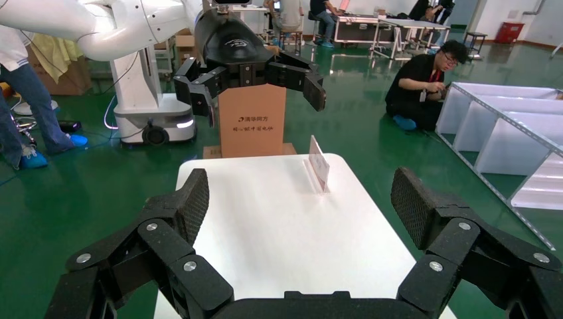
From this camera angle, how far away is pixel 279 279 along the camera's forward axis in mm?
617

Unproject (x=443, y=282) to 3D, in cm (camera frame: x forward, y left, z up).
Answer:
(7.4, -4.2, -3.1)

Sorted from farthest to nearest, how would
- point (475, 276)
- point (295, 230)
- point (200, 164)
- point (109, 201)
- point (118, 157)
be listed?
point (118, 157) → point (109, 201) → point (200, 164) → point (295, 230) → point (475, 276)

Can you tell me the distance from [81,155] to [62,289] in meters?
2.51

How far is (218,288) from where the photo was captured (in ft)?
0.24

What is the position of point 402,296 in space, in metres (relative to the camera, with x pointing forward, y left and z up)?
(0.071, -0.029, -0.033)

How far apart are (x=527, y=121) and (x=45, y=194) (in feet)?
9.98

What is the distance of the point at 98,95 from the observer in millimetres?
3187

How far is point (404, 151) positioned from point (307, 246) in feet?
6.31

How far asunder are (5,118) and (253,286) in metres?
2.10

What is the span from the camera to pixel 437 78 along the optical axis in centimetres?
254.0

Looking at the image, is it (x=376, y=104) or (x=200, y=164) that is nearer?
(x=200, y=164)

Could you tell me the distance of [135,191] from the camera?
70.25 inches

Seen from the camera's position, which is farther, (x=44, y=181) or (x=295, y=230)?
(x=44, y=181)

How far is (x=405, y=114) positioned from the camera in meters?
2.71

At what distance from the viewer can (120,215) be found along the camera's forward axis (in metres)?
1.60

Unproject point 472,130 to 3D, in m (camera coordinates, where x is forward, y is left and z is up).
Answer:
(2.274, -1.496, 0.253)

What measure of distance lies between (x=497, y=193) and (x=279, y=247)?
1.85m

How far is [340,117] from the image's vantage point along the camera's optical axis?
289.4 centimetres

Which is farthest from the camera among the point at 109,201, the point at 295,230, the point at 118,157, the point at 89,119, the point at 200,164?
the point at 89,119

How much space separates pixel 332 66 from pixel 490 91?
2487 millimetres

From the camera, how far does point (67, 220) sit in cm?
157.1
